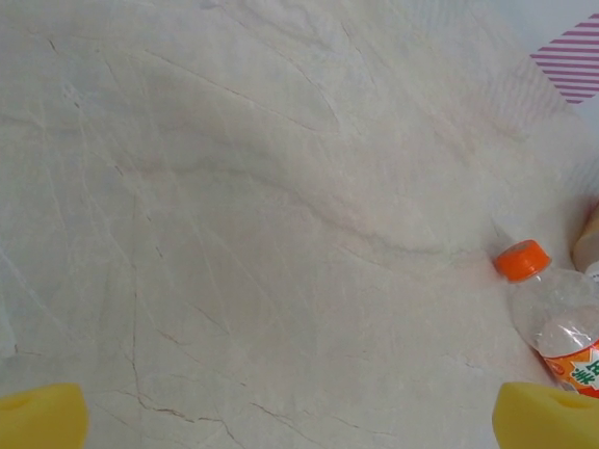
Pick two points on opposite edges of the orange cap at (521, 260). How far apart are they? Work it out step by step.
True span ~ 2.4 cm
Edges: (512, 246), (531, 275)
Span in the image = sqrt((531 - 512)**2 + (275 - 246)**2) = 35 px
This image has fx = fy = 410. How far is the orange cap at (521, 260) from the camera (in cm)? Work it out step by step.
Distance from the camera = focal length * true span / span in the image = 410 * 2.4 / 35 = 28.1 cm
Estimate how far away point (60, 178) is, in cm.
16.1
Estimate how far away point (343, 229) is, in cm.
23.4
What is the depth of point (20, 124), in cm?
15.8
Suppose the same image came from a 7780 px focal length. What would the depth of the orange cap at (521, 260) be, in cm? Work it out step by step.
Distance from the camera = focal length * true span / span in the image = 7780 * 2.4 / 35 = 533.5 cm
